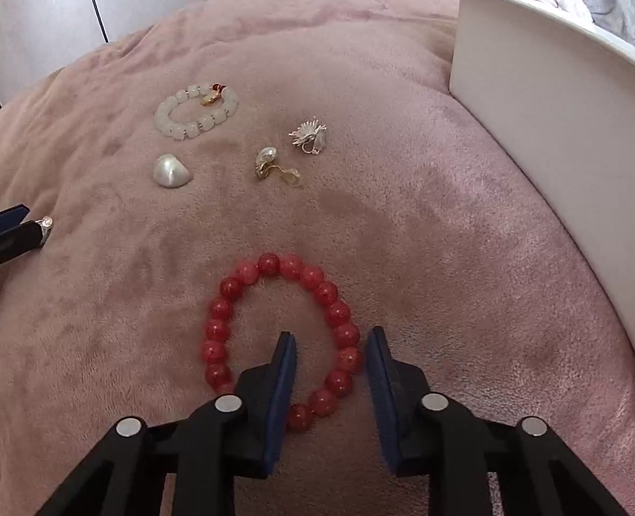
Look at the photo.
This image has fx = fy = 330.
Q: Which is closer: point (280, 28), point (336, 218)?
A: point (336, 218)
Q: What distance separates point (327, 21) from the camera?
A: 31.1 cm
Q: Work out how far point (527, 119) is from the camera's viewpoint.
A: 14.9 cm
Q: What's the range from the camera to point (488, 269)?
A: 12.7 cm
